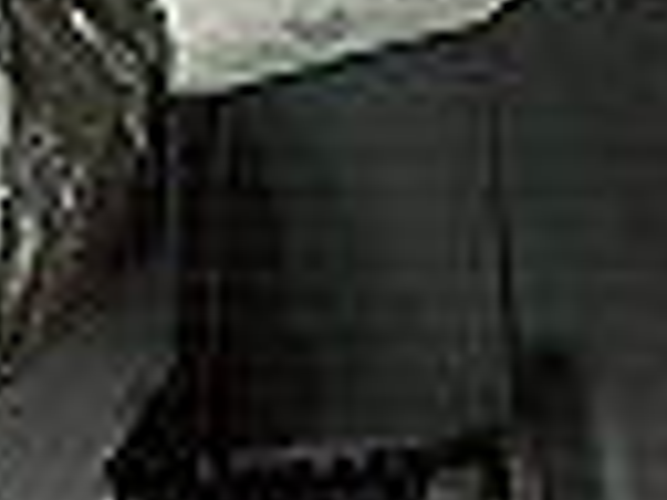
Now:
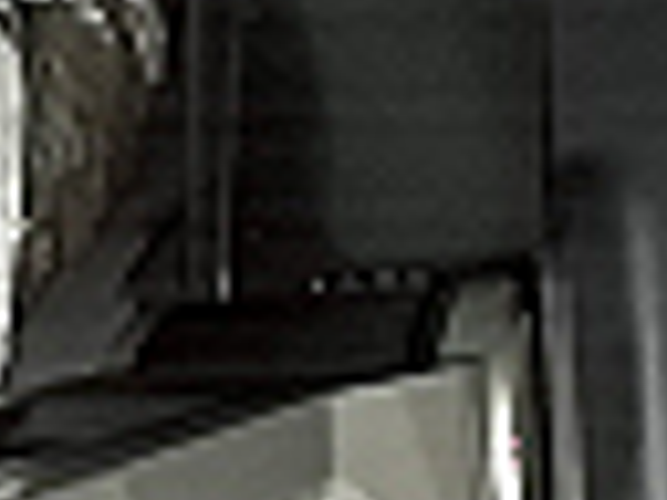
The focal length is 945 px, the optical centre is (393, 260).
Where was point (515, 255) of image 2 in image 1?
[485, 437]
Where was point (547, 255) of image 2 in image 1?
[514, 442]
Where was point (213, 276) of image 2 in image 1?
[187, 462]
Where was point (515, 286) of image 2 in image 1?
[485, 473]
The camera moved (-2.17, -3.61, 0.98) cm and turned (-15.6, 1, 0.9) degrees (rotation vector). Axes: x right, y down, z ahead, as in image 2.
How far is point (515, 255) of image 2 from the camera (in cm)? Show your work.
Same point in image 1: (485, 437)
Lens distortion: small
Without the rotation = (485, 437) rotated by (15.6, -1, -0.9) degrees = (468, 176)
Disparity in y = 176 - 255 = -79 px
Pixels from centre = 176 - 260 = -84 px
Depth = (focal length · move down - pixels from centre · move ahead) / disparity = (945 · (-3.61) - (-84) · 0.98) / (-79) = (-3411.45 - (-82.32)) / (-79) = -3329.13 / (-79) = 42.1 cm
